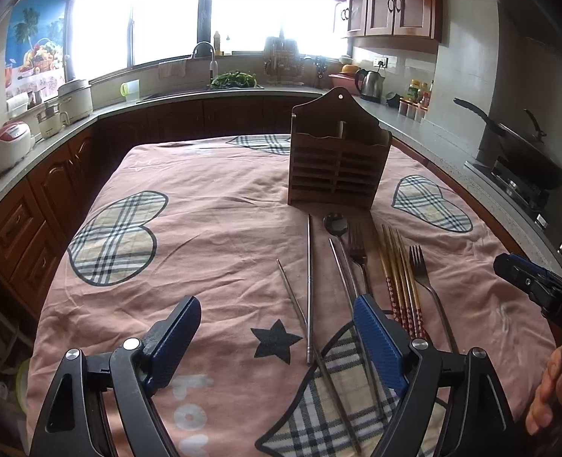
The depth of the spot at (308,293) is 23.6 centimetres.
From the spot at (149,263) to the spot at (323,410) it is 24.4 centimetres.
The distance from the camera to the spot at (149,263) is 24.5 centimetres.
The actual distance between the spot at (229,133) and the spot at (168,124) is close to 38.1 centimetres.
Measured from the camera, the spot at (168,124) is 117.1 centimetres away.
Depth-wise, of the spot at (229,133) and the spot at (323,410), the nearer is the spot at (323,410).
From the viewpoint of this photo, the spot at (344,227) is 31.7 centimetres away.
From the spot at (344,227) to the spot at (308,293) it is 12.3 centimetres.
